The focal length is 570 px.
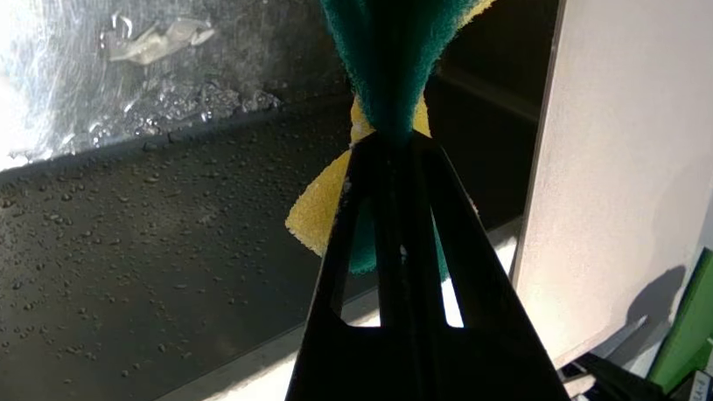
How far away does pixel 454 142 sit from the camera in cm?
45.3

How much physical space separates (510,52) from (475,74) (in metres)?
0.043

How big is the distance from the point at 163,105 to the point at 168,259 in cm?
13.1

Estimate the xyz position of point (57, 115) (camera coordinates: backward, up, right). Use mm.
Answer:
(-350, 53, -187)

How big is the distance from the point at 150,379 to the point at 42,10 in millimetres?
221

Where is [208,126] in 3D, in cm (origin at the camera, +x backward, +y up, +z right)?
(-42.0, 5.5, -11.0)

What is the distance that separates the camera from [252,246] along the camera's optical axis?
32.6 cm

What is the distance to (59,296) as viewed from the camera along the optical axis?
280 mm

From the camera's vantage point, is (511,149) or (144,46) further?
(511,149)

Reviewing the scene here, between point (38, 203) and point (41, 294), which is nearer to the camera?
point (41, 294)

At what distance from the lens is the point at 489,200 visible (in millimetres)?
391

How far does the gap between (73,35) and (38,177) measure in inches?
3.63

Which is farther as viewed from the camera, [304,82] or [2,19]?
[304,82]

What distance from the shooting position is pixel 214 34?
0.393 metres

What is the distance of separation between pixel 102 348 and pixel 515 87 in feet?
1.297

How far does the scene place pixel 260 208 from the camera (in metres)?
0.355

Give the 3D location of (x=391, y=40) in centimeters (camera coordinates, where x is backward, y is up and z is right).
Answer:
(-11.1, 3.2, 0.7)

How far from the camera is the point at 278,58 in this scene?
435 millimetres

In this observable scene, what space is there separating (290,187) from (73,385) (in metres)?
0.178

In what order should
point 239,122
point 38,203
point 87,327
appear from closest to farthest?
1. point 87,327
2. point 38,203
3. point 239,122

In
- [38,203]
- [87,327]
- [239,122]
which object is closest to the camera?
[87,327]

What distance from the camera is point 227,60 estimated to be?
0.407m

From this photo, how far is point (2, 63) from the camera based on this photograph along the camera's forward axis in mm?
319
